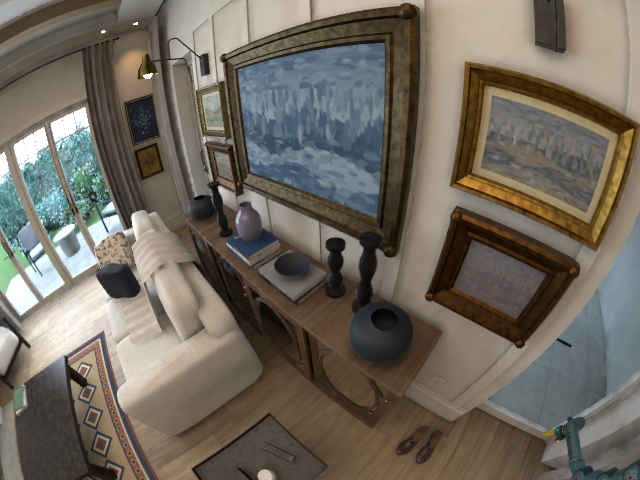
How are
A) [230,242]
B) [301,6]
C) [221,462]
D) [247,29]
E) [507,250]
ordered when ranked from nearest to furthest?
[507,250] < [301,6] < [221,462] < [247,29] < [230,242]

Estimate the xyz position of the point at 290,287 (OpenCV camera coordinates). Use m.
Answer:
(-0.152, 0.244, 1.233)

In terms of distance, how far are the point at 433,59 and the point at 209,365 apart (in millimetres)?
1784

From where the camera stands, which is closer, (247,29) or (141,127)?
(247,29)

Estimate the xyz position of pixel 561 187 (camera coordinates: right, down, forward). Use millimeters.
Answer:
(694, -151, 443)

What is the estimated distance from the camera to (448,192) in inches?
29.91

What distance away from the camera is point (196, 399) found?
1.21 metres

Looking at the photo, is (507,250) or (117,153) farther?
(117,153)

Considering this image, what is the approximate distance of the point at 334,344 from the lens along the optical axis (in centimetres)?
102.0

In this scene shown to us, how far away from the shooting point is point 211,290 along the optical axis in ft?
4.70

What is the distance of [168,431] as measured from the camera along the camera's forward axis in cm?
110.3

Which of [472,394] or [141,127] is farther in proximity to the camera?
[141,127]

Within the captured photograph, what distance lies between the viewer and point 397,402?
4.874ft

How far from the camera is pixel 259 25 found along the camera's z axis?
3.021 ft

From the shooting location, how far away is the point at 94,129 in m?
1.95

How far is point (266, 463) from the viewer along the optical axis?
80.7cm

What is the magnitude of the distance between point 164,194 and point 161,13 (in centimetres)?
270.1

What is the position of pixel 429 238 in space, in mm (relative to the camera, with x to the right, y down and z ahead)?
(433, -6, 900)

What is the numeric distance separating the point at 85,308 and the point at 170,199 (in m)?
2.16

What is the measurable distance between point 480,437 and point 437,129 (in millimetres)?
2044

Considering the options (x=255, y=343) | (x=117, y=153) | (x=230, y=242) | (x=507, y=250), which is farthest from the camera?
(x=117, y=153)

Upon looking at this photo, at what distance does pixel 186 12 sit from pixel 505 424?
4.40 meters

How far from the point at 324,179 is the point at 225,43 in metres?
1.20
